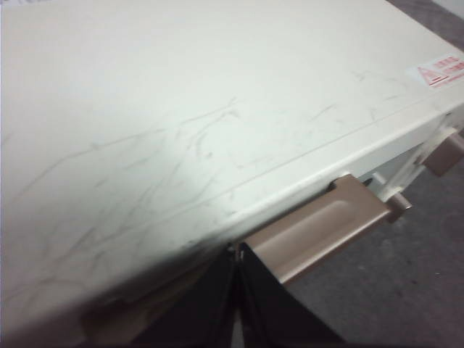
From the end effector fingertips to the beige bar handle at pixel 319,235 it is 38 millimetres.
